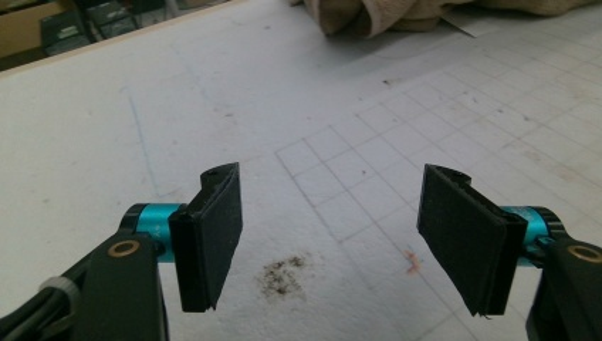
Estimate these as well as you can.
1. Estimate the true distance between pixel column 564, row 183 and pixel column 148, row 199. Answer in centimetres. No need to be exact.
around 21 cm
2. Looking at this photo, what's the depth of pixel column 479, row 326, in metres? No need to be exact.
around 0.11 m
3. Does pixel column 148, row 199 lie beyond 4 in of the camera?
yes
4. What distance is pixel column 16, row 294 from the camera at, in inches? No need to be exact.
around 6 in
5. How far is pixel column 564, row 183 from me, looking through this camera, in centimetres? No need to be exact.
around 14 cm
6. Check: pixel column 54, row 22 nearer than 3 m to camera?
yes
